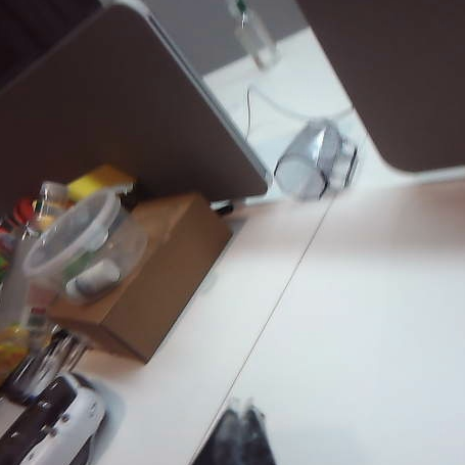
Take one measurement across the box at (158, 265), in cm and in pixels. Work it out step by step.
True span ≈ 25.6 cm
Opposite edges: (92, 342), (209, 206)
Apparent span = √((209 - 92)² + (342 - 206)²) = 179 px
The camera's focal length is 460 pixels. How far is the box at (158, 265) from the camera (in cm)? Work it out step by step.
Depth = focal length · true span / apparent span = 460 · 25.6 / 179 = 65.8 cm
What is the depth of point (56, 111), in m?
0.79
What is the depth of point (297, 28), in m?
1.36
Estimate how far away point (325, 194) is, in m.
0.68
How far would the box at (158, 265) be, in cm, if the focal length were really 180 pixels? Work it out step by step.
Depth = focal length · true span / apparent span = 180 · 25.6 / 179 = 25.7 cm
